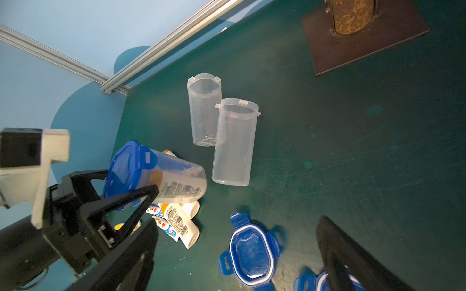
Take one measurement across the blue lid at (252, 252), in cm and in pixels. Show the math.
Real size ≈ 8.3 cm
Opposite edges: (229, 246), (275, 259)
Size in pixels = √((275 − 229)² + (259 − 246)²) = 48 px
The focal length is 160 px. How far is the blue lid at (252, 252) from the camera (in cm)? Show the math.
Depth = focal length × real size ÷ size in pixels = 160 × 8.3 ÷ 48 = 27.7 cm
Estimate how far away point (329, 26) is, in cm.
30.6
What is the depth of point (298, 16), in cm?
35.6
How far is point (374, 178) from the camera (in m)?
0.219
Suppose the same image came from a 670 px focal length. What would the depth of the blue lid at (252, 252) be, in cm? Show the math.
Depth = focal length × real size ÷ size in pixels = 670 × 8.3 ÷ 48 = 115.9 cm
